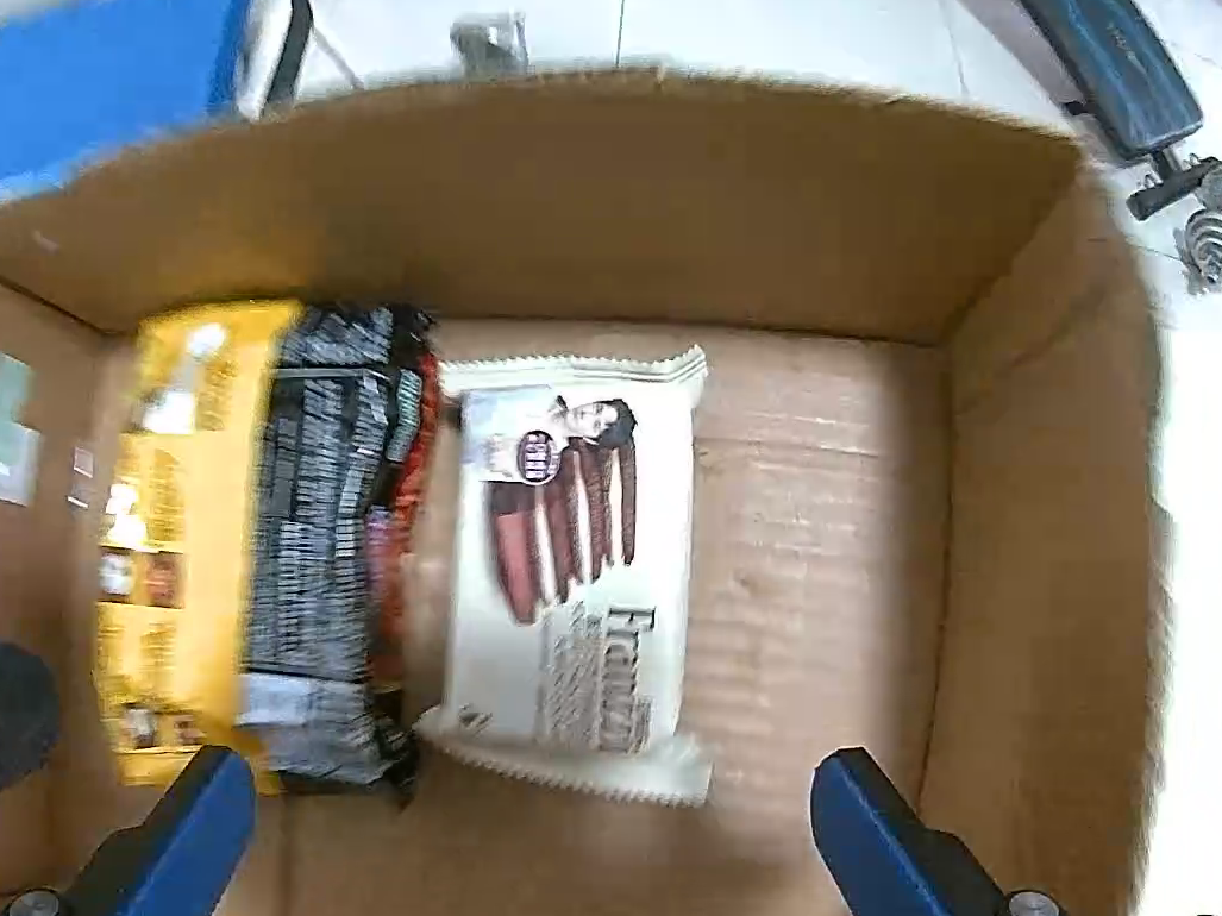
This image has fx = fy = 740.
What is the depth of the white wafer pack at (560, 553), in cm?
23.9
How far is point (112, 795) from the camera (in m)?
0.289
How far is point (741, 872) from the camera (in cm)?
23.4
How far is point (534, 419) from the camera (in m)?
0.231
